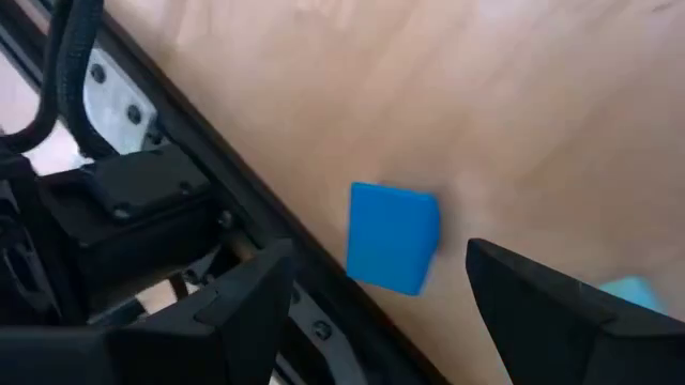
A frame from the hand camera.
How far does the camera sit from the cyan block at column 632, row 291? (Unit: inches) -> 4.2 inches
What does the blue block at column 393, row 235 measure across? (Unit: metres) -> 0.034 metres
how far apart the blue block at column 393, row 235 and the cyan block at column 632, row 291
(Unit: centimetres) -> 7.6 centimetres
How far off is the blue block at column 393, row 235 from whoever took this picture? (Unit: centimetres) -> 12.8 centimetres
